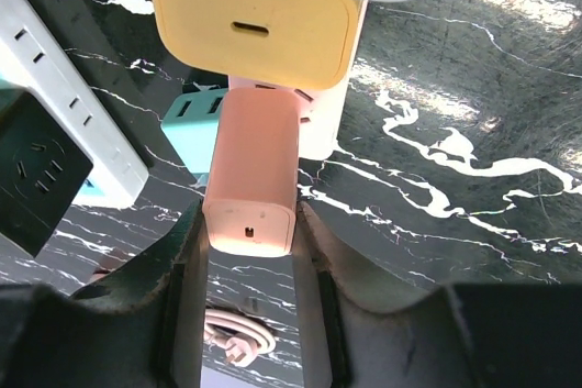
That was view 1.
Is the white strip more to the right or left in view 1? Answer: Left
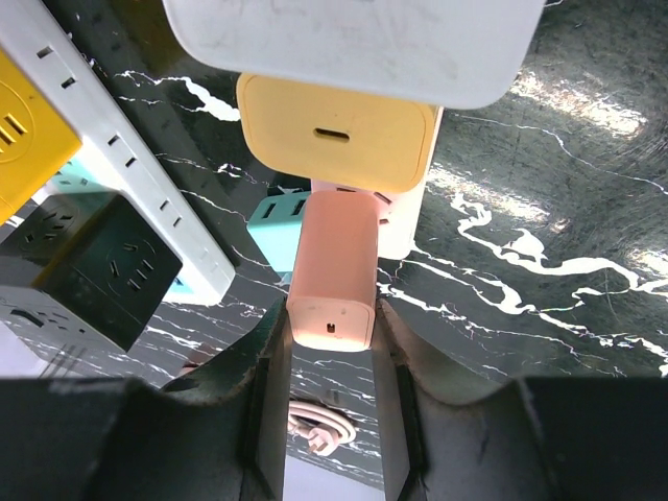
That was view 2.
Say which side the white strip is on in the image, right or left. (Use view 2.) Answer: Left
